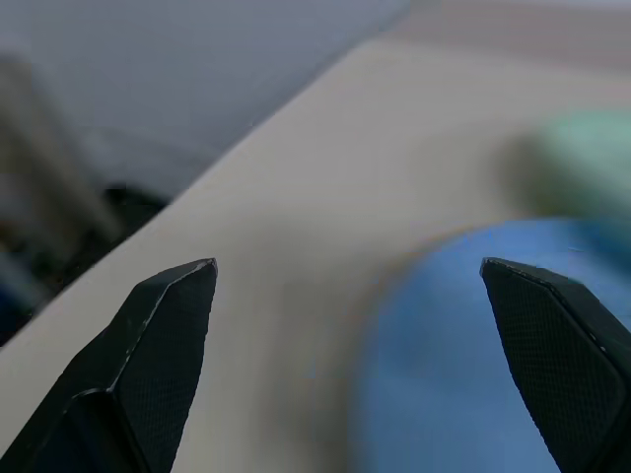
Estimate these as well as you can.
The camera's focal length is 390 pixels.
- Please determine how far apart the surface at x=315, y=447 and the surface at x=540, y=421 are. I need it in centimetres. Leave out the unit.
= 7.9
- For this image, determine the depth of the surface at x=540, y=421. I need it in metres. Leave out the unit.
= 0.076
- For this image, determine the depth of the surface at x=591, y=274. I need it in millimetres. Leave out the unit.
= 174
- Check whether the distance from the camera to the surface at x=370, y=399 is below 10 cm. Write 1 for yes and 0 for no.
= 0
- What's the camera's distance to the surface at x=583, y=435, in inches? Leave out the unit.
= 2.5
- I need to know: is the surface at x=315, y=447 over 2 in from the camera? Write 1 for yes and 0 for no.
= 1
